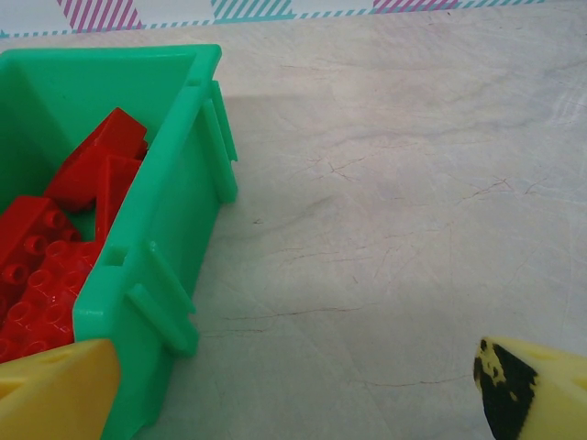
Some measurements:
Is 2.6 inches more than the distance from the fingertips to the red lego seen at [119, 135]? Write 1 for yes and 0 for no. 0
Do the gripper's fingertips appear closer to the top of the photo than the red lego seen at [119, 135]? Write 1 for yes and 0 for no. 0
